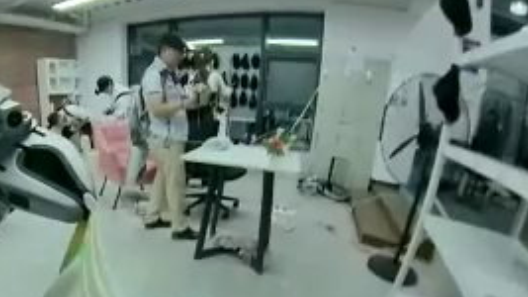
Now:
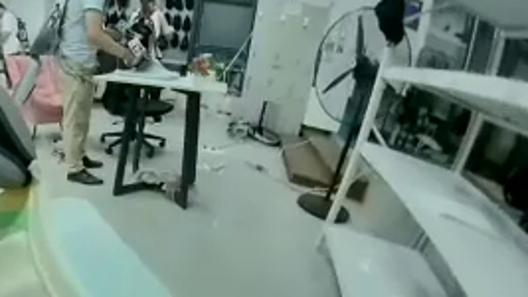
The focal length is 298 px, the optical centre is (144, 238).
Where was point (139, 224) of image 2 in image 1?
[218, 288]
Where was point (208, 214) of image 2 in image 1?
[281, 277]
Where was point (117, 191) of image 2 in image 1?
[198, 255]
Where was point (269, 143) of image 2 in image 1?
[339, 199]
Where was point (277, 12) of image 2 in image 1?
[341, 68]
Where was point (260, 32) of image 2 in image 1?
[325, 89]
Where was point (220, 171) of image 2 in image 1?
[292, 232]
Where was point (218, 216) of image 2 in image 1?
[290, 279]
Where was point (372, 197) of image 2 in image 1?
[440, 255]
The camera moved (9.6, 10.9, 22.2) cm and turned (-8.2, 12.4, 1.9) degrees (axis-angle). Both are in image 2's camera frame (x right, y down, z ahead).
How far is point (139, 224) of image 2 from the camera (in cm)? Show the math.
In image 1: (218, 288)
Lens distortion: small
Corrected for the turn = (218, 288) rotated by (8.2, -12.4, -1.9) degrees = (152, 243)
Disparity in y = 243 − 224 = 19 px
Pixels from centre = 243 − 238 = 5 px
Depth = (focal length × move down − pixels from centre × move ahead) / disparity = (298 × 10.9 − 5 × 22.2) / 19 = (3248.2 − 111) / 19 = 3137.2 / 19 = 165.1 cm
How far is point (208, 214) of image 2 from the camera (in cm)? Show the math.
In image 1: (281, 277)
Lens distortion: too large to triangulate
Depth by eye ≈ 183.8 cm
